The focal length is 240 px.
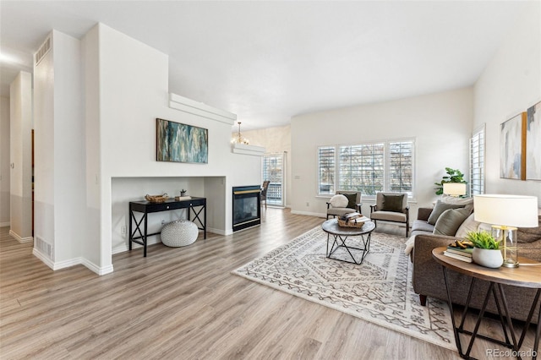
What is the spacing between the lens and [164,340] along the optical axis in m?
1.82

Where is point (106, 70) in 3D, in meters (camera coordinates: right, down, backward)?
(-2.08, -1.39, -2.99)

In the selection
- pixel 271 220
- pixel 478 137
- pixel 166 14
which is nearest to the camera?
pixel 166 14

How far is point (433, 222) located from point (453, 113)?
119 inches

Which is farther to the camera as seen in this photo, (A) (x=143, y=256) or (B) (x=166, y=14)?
(A) (x=143, y=256)

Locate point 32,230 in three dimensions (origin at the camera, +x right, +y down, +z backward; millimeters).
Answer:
(-4474, 946, -4438)

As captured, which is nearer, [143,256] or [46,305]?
[46,305]

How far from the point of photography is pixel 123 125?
315 cm

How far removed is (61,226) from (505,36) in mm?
6577

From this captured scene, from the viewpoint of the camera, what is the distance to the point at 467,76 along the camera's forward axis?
4566mm

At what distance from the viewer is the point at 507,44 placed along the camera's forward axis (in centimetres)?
322

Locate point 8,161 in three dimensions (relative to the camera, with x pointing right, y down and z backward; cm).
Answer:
(-615, -43, -555)

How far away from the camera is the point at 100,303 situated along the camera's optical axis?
231 cm

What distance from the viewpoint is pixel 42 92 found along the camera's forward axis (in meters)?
3.35

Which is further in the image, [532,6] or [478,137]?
[478,137]

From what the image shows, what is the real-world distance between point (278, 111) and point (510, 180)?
17.6ft

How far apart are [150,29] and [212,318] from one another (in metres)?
3.53

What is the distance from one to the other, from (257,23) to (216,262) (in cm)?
325

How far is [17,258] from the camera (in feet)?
11.4

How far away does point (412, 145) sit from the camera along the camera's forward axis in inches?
227

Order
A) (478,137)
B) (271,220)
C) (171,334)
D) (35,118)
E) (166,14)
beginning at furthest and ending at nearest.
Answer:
(271,220), (478,137), (35,118), (166,14), (171,334)

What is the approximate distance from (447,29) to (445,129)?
2924 millimetres

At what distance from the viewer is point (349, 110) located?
6605 millimetres
